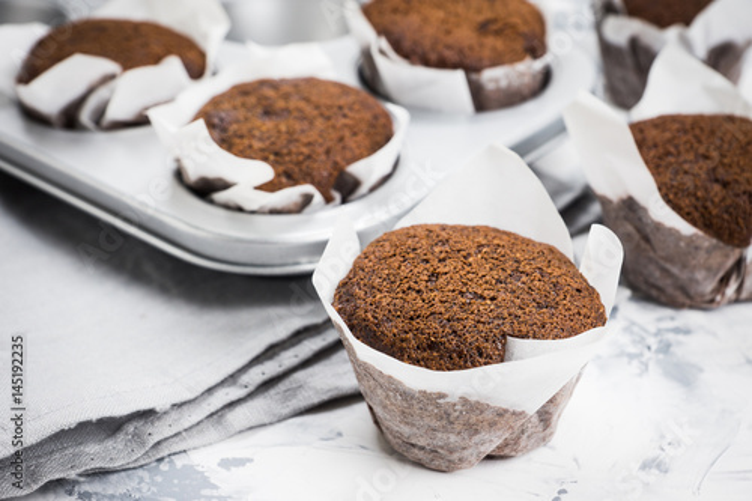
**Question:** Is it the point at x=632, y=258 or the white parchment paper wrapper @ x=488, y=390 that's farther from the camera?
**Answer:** the point at x=632, y=258

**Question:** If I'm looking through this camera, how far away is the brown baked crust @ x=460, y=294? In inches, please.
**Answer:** approximately 14.3 in

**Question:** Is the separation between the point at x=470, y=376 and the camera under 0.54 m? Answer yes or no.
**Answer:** yes

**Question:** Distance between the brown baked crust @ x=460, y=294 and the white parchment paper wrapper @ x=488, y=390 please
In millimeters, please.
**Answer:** approximately 32 mm

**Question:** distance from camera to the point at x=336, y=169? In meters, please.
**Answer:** approximately 0.432 m

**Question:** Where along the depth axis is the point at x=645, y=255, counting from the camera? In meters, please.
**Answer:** approximately 0.432 m

